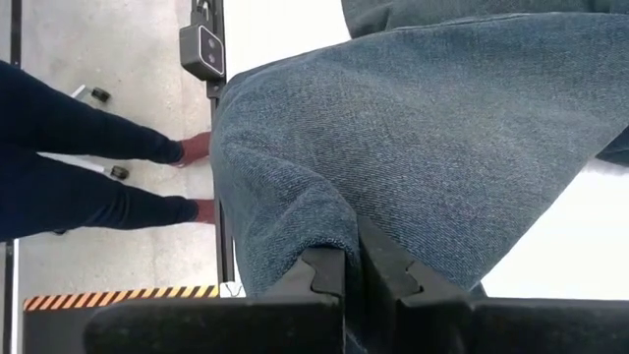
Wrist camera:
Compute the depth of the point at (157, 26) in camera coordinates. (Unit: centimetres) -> I'd estimate 131.1 centimetres.
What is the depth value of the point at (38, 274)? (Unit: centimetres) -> Roughly 125.6 centimetres.
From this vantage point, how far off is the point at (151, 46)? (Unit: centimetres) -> I'd estimate 130.6 centimetres.
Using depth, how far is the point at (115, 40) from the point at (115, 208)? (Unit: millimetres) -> Approximately 962 millimetres.
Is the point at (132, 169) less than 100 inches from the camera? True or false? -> True.
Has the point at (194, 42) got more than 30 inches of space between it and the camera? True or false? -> False.
